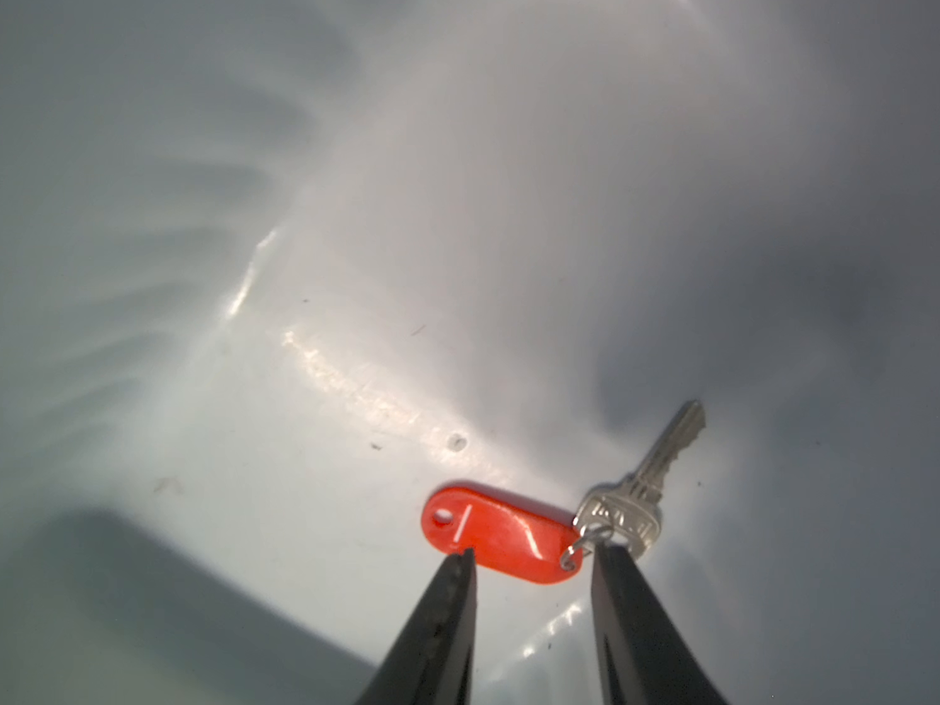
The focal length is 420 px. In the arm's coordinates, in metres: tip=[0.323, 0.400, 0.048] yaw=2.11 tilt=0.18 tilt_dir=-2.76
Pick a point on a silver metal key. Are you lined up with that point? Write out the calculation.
Silver metal key: pixel (634, 510)
Going straight down, the gripper lands at: (541, 504)
Error right in the picture ~ 0.027 m
Error up in the picture ~ -0.001 m
Picture right, in the arm's axes = (cos(yaw), sin(yaw)) = (cos(2.11), sin(2.11)) = (-0.513, 0.858)
Picture up, in the arm's axes = (-sin(yaw), cos(yaw)) = (-0.858, -0.513)
Move = error right * picture right + error up * picture up = 0.027 * (-0.513, 0.858) + (-0.001) * (-0.858, -0.513) = (-0.013, 0.024) m
New position = tip + move = (0.323, 0.400) + (-0.013, 0.024) = (0.310, 0.424) m
Length of the move = sqrt((-0.013)**2 + 0.024**2) = 0.027 m
Lined up (within 0.02 m)? 0.027 >= 0.02, so no
